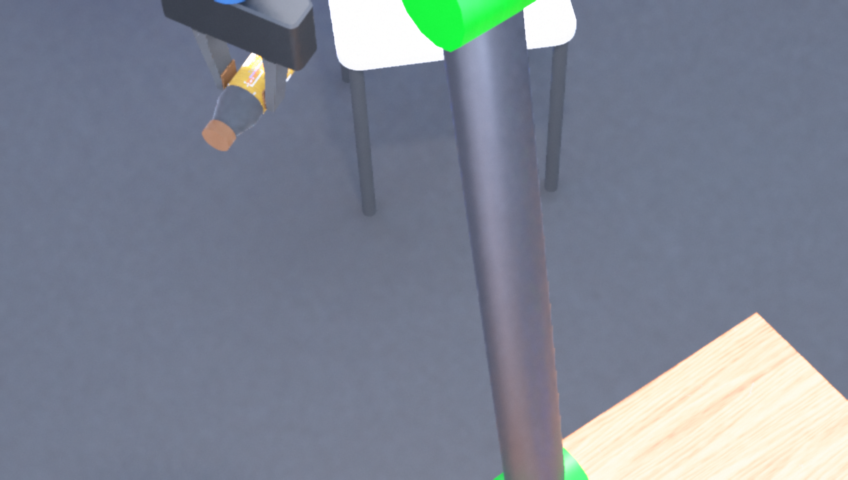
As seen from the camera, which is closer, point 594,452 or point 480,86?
point 480,86

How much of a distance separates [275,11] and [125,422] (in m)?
1.555

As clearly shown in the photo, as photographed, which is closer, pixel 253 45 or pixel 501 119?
pixel 501 119

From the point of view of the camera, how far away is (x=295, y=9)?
4.116ft

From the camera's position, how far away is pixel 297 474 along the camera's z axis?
8.442ft

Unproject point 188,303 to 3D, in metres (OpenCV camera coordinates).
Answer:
(-0.464, 0.125, 2.806)

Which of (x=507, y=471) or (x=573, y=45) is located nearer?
(x=507, y=471)

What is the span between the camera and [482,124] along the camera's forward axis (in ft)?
3.199

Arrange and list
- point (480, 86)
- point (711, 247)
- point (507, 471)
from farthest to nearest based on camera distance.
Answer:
point (711, 247) → point (507, 471) → point (480, 86)

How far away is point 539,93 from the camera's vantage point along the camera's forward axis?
10.226 ft

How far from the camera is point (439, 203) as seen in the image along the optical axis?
2.940 m

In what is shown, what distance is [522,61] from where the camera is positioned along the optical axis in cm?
95.3

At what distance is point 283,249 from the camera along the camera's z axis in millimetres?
2880

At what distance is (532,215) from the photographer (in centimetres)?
105.2

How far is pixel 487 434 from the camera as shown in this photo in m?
2.611

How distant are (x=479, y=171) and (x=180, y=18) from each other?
0.436 metres

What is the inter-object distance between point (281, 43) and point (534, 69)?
193.8cm

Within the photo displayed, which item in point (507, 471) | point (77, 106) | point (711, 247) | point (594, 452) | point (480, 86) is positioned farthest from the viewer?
point (77, 106)

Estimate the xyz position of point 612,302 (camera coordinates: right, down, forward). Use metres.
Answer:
(0.368, 0.122, 2.779)

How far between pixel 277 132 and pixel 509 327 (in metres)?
2.002

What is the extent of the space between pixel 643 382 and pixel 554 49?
0.642 metres

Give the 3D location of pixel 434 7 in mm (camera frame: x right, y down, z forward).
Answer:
(7, -147, 901)

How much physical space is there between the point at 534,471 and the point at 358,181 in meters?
1.757
